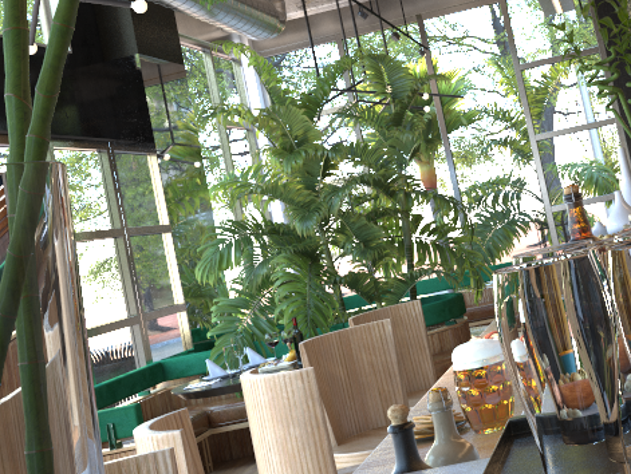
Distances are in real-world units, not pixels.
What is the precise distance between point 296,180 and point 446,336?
182cm

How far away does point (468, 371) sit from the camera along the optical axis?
228cm

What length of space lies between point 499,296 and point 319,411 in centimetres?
258

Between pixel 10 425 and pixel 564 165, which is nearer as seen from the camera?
pixel 10 425

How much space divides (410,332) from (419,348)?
9 centimetres

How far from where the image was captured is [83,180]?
30.7 feet

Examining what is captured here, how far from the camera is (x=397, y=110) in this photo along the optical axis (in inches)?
384

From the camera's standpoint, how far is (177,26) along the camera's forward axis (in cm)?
1173

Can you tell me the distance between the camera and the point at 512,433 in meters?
1.41

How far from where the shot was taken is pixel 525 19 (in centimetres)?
1306

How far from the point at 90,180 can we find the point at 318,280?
6.34 ft

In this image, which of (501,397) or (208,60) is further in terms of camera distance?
(208,60)

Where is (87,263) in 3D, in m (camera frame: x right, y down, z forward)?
(-1.68, 0.18, 9.18)

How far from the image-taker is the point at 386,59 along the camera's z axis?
10.0 metres

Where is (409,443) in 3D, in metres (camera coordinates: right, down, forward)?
(0.11, 0.24, 1.41)

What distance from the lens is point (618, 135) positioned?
42.2 ft

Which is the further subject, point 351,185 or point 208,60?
point 208,60

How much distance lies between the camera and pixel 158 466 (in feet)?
8.51

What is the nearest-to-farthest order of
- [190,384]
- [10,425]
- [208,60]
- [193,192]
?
[10,425]
[190,384]
[193,192]
[208,60]

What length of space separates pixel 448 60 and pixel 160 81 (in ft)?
14.3

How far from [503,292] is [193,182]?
30.8 feet

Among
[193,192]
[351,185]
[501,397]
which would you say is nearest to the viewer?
[501,397]

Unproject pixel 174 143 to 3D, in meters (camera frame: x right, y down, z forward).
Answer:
(-1.17, -0.79, 10.10)
